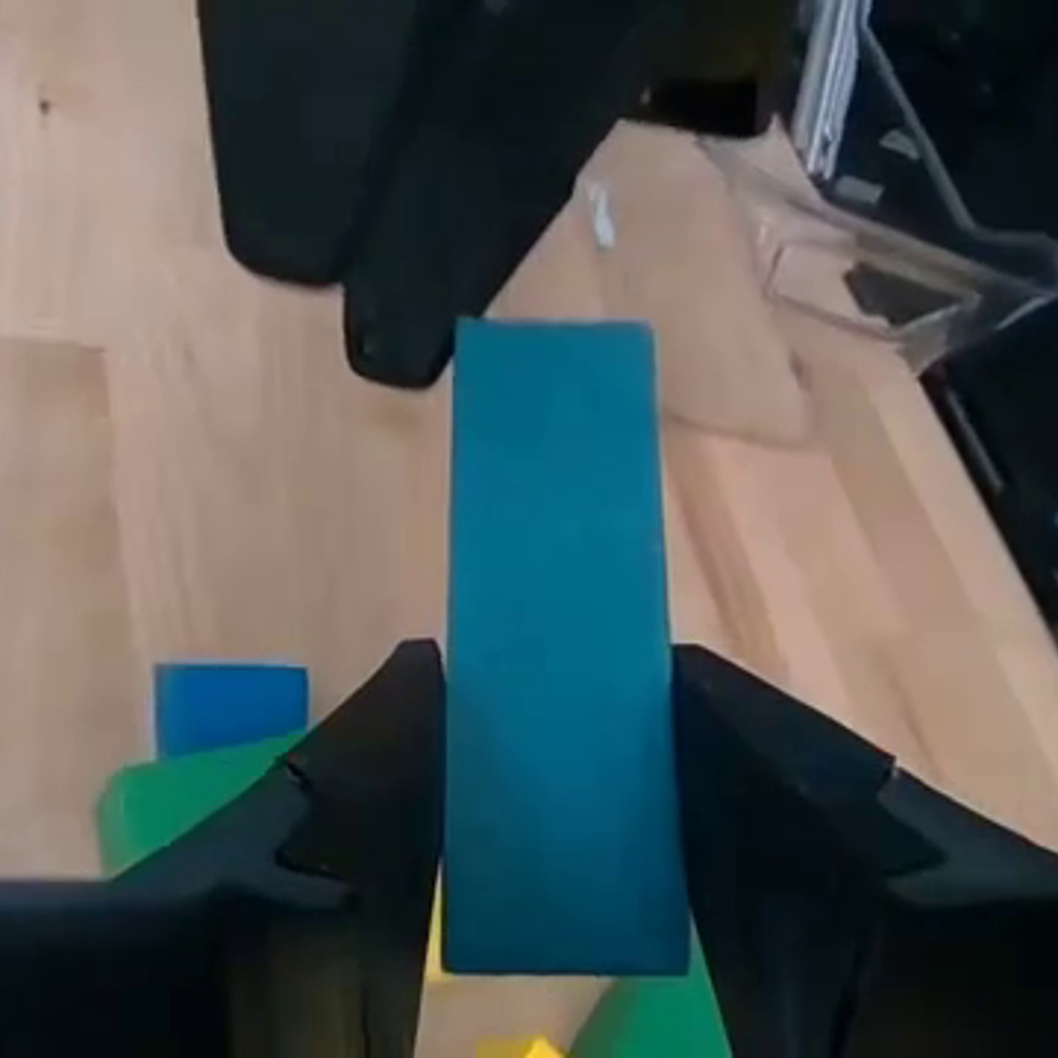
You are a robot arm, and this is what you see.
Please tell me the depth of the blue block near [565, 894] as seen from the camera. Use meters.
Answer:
around 0.09m
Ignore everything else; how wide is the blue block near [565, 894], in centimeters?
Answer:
around 2cm
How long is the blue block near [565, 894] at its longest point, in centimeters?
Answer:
around 7cm
